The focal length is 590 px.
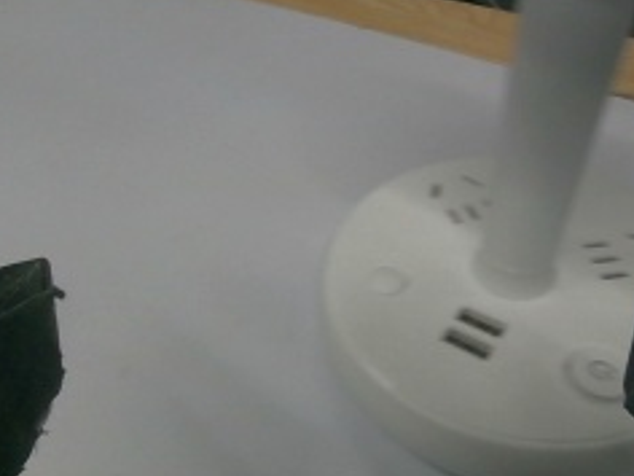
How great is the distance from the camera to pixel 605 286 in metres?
0.18

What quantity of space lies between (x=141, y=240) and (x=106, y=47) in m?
0.19

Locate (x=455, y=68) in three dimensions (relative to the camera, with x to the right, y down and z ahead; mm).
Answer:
(74, -92, 324)

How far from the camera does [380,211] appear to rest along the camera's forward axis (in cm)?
20.5

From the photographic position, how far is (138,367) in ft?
0.66

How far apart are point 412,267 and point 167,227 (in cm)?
11.6

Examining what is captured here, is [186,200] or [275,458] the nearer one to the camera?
[275,458]

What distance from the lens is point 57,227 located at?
0.839 ft

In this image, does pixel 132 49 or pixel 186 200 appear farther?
pixel 132 49

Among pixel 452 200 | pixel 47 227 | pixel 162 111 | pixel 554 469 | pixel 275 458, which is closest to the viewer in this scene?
pixel 554 469

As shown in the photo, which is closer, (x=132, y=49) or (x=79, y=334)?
(x=79, y=334)

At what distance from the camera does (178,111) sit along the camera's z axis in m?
0.32

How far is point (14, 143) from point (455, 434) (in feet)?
0.89

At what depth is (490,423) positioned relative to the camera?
14.8cm

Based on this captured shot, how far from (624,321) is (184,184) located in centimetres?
18.7

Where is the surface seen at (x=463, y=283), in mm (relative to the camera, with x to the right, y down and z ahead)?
(44, 14, 180)

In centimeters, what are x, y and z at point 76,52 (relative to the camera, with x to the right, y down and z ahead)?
(-15.8, -12.1, 37.5)

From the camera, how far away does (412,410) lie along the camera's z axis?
6.03 inches

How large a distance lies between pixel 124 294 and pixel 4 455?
16.0 cm

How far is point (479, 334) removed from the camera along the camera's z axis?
6.57 inches

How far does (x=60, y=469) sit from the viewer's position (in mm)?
176

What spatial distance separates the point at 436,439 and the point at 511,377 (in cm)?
2.6

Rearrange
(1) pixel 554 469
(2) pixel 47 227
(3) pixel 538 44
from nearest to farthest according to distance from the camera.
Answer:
(3) pixel 538 44 < (1) pixel 554 469 < (2) pixel 47 227
